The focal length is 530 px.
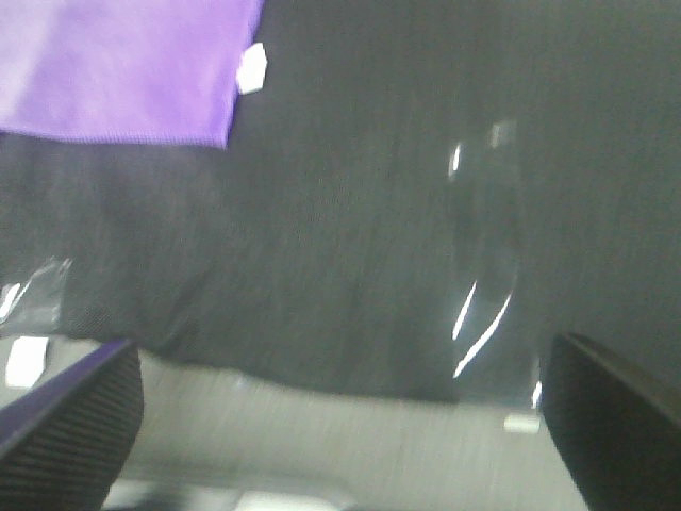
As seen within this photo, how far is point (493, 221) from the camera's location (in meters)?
0.334

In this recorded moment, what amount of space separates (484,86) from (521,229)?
10.5cm

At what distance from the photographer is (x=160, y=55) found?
411 mm

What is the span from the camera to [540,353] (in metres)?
0.306

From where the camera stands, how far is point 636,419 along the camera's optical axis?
0.088m

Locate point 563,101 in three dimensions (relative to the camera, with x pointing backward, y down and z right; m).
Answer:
(-0.355, -0.090, 0.147)

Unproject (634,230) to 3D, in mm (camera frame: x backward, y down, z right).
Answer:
(-322, -4, 176)

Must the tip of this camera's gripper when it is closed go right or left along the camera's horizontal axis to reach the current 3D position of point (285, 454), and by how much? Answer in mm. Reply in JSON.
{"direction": "left", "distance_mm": 32}

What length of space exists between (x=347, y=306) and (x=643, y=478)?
0.247m

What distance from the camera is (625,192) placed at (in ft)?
1.082

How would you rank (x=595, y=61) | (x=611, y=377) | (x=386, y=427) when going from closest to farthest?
(x=611, y=377)
(x=386, y=427)
(x=595, y=61)

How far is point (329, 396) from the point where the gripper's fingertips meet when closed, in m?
0.205

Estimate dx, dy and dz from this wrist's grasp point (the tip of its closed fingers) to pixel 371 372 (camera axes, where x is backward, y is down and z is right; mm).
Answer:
(-195, 49, 18)

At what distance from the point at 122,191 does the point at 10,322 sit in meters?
0.112

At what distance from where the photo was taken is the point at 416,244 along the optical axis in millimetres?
336

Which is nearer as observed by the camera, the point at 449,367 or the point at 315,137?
the point at 449,367

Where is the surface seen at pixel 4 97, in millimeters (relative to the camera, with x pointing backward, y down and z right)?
(-415, -108, -259)

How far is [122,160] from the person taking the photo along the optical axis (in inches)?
15.10

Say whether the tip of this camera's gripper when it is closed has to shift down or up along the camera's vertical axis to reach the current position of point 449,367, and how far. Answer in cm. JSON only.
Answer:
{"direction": "down", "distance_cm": 4.5}

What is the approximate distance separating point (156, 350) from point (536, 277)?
0.781ft

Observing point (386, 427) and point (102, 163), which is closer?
point (386, 427)

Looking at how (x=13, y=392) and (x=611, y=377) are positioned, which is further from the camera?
(x=13, y=392)

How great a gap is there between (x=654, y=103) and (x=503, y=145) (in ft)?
0.324

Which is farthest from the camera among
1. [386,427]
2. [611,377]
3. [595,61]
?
[595,61]

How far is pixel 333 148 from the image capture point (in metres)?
0.365

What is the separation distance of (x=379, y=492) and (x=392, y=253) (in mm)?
137

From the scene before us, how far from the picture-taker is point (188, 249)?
355 millimetres
